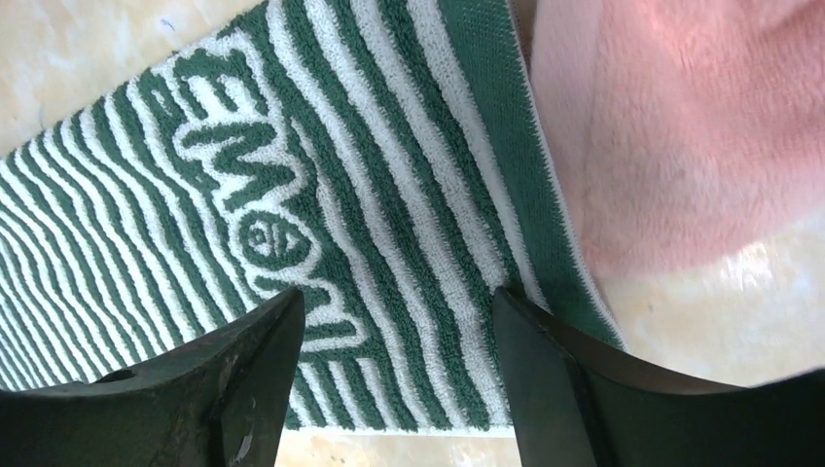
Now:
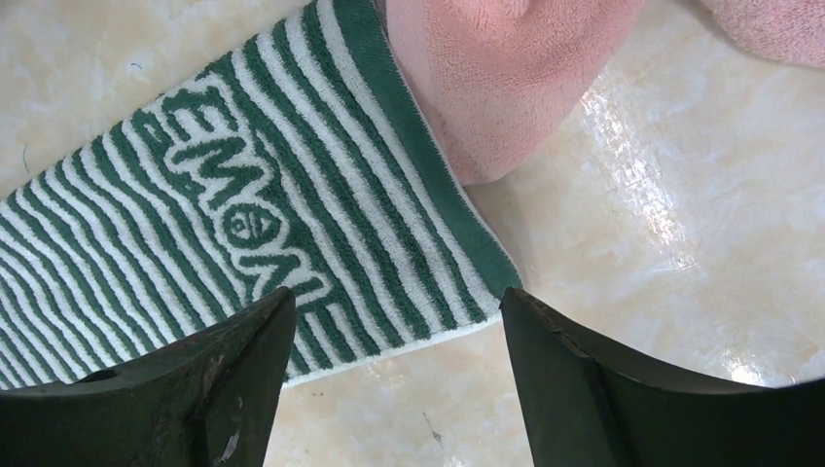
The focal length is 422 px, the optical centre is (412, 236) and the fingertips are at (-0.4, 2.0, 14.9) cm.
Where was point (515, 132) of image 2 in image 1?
[710, 227]
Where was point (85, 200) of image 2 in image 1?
[86, 174]
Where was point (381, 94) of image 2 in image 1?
[484, 93]
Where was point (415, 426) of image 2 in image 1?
out of view
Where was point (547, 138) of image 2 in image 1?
[759, 240]
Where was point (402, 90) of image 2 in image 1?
[519, 92]
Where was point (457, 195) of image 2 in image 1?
[573, 267]
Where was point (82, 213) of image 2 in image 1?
[84, 187]
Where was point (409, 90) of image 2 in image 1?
[529, 95]
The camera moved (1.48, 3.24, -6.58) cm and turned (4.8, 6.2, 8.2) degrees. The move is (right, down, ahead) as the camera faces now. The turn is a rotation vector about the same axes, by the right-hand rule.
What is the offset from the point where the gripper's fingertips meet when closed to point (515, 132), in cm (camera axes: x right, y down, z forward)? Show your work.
Match in image 1: (710, 227)
Lens distortion: small
Without the rotation = (710, 227) rotated by (-4.8, -6.2, -8.2) degrees = (644, 225)
Shift in x = 644 - 515 = 129 px
Pixels from centre = 644 - 412 = 232 px
Depth = (focal length * move right - pixels from centre * move ahead) / shift = (422 * 1.48 - 232 * (-6.58)) / 129 = (624.56 - (-1526.56)) / 129 = 2151.12 / 129 = 16.7 cm
Right of the camera = (x - centre x) * depth / focal length = (515 - 412) * 16.7 / 422 = 4.1 cm
Down from the camera = (y - centre y) * depth / focal length = (132 - 236) * 16.7 / 422 = -4.1 cm
From the fingertips = (right, down, depth) - fingertips = (4.1, -4.1, 16.7) - (-0.4, 2.0, 14.9) = (4.5, -6.1, 1.8) cm
Would closing now pinch that exact spot? no
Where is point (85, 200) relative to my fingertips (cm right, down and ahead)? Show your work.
Match in image 1: (86, 174)
Lens distortion: small
Without the rotation = (86, 174) rotated by (-4.8, -6.2, -8.2) degrees = (4, 260)
Shift in x = 4 - 85 = -81 px
Pixels from centre = 4 - 412 = -408 px
Depth = (focal length * move right - pixels from centre * move ahead) / shift = (422 * 1.48 - (-408) * (-6.58)) / (-81) = (624.56 - 2684.64) / (-81) = -2060.08 / (-81) = 25.4 cm
Right of the camera: about -20.0 cm
Down from the camera: about -2.2 cm
From the fingertips = (right, down, depth) - fingertips = (-20.0, -2.2, 25.4) - (-0.4, 2.0, 14.9) = (-19.6, -4.2, 10.5) cm
Would closing now pinch that exact spot? no
